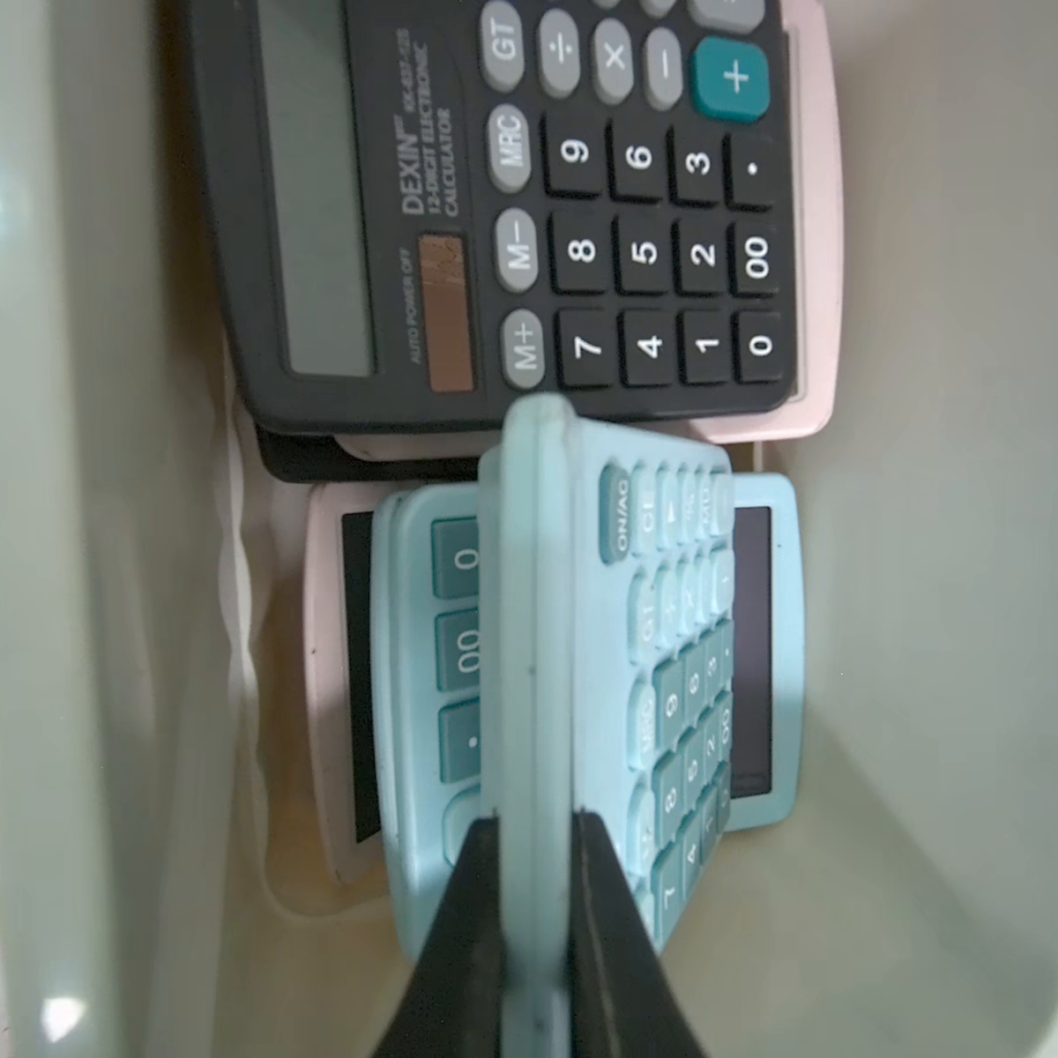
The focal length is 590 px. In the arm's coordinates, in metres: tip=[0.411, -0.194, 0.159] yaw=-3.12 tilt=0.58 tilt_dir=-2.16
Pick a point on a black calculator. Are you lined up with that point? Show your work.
Black calculator: pixel (500, 182)
Where the gripper would land: (454, 732)
Gap right in the image ≈ 0.008 m
Gap up in the image ≈ 0.119 m
Image right, in the arm's axes = (cos(yaw), sin(yaw)) = (cos(-3.12), sin(-3.12)) = (-1.000, -0.022)
Image up, in the arm's axes = (-sin(yaw), cos(yaw)) = (0.022, -1.000)
Move = gap right * image right + gap up * image up = 0.008 * (-1.000, -0.022) + 0.119 * (0.022, -1.000) = (-0.005, -0.119) m
Target = tip + move = (0.411, -0.194) + (-0.005, -0.119) = (0.406, -0.313) m
Distance to move = sqrt((-0.005)^2 + (-0.119)^2) = 0.119 m
Lined up (within 0.02 m)? 0.119 >= 0.02, so no
